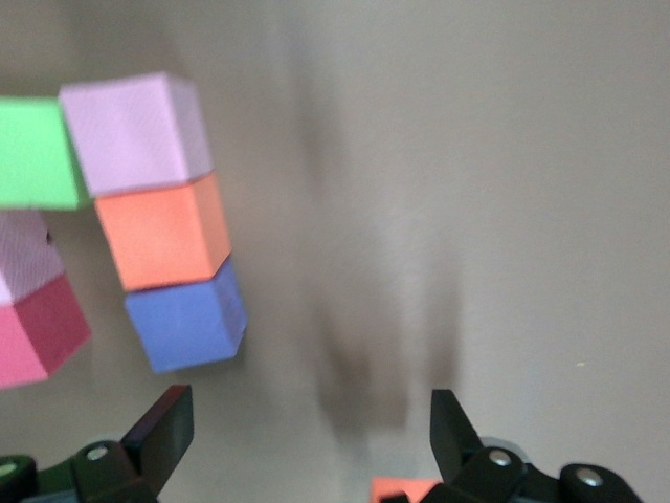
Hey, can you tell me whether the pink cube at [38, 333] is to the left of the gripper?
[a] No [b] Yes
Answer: [b] Yes
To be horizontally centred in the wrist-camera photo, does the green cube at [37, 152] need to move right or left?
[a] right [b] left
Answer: [a] right
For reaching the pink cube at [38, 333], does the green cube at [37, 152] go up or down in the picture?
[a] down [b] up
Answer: [a] down
